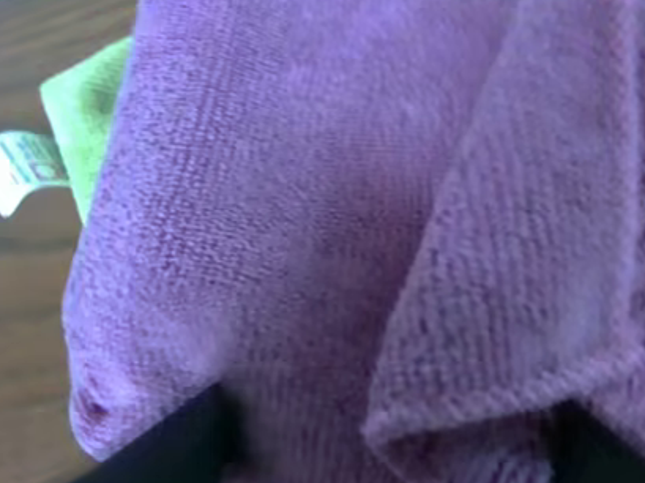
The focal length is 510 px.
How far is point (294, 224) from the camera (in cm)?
9.5
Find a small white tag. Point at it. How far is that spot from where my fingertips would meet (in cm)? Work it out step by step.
Where the fingertips would meet: at (382, 427), depth ≈ 9.5 cm
Small white tag: at (18, 168), depth ≈ 15.2 cm
Forward = object depth - fingertip depth = 15.2 - 9.5 = 5.7 cm
Right of the fingertips ≈ -10.9 cm
Down from the fingertips ≈ -5.6 cm
Distance = sqrt(forward^2 + right^2 + down^2) = sqrt(5.7^2 + (-10.9)^2 + (-5.6)^2) = 13.5 cm
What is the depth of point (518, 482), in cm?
8.2
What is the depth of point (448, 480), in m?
0.08
